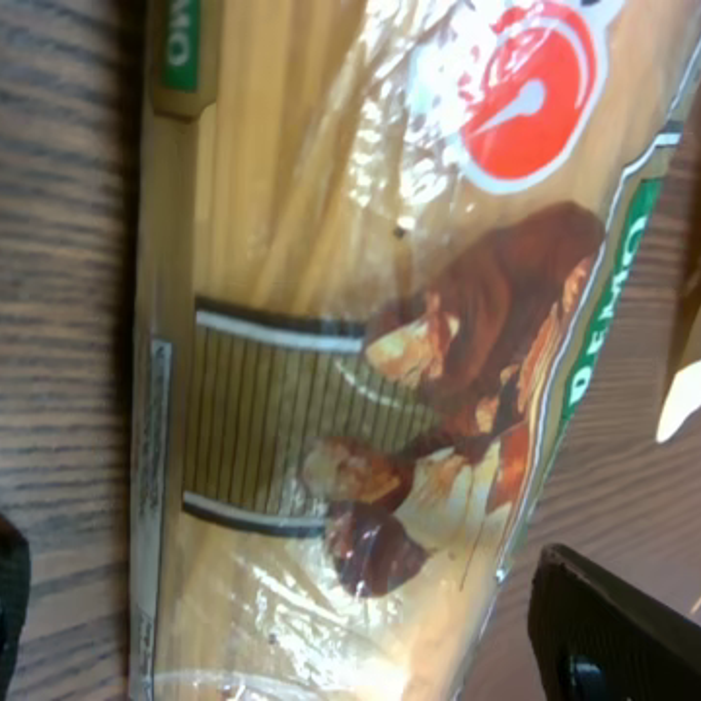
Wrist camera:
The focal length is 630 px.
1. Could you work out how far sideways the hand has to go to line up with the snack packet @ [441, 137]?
1.9 cm right or so.
